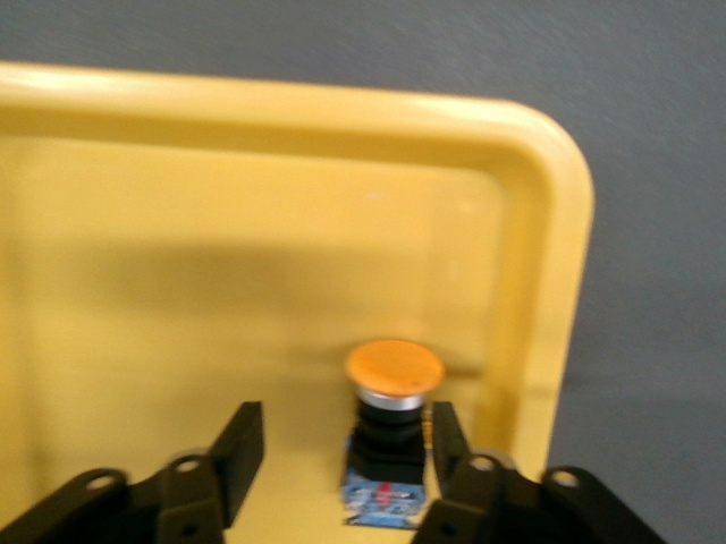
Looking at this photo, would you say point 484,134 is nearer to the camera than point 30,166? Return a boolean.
true

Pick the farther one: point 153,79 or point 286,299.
point 286,299

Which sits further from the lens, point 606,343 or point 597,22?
point 606,343

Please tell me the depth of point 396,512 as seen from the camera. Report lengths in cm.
18.5 cm

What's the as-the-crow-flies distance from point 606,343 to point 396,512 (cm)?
12.0 cm

